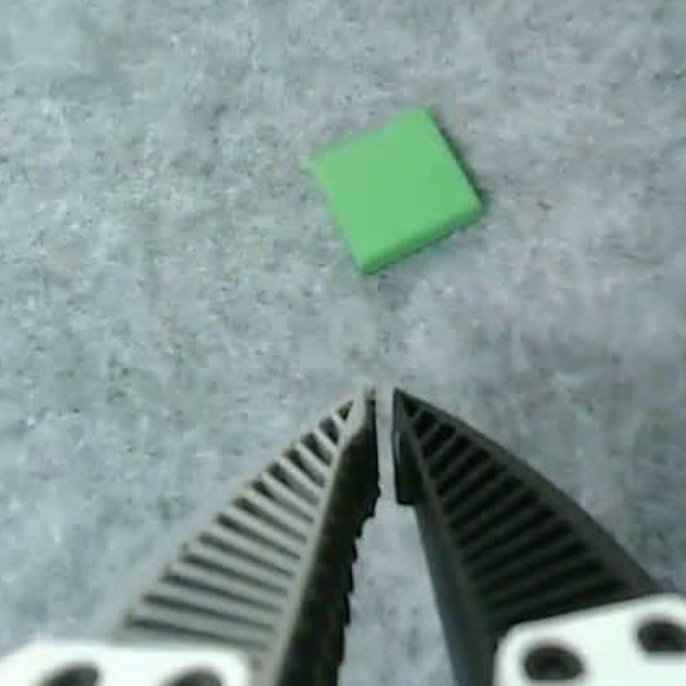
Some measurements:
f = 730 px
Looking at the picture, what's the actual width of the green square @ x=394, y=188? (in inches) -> 1.5 inches
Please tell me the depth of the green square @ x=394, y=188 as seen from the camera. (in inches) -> 7.5 inches
